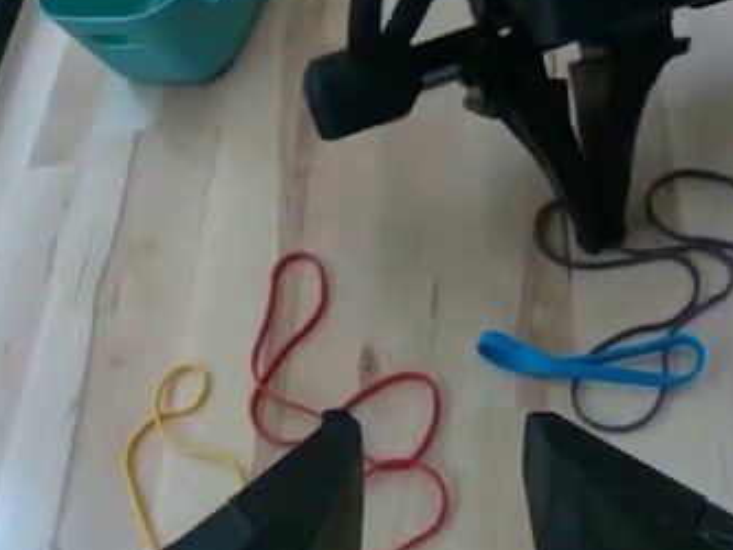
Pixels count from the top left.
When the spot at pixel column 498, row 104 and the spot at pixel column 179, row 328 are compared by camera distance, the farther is the spot at pixel column 179, row 328.
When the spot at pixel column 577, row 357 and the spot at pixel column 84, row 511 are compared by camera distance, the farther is the spot at pixel column 84, row 511.
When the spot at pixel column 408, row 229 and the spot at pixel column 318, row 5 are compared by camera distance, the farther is the spot at pixel column 318, row 5.
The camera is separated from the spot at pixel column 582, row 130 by 0.27m.
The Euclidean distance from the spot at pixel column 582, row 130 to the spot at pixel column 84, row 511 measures 0.26m.
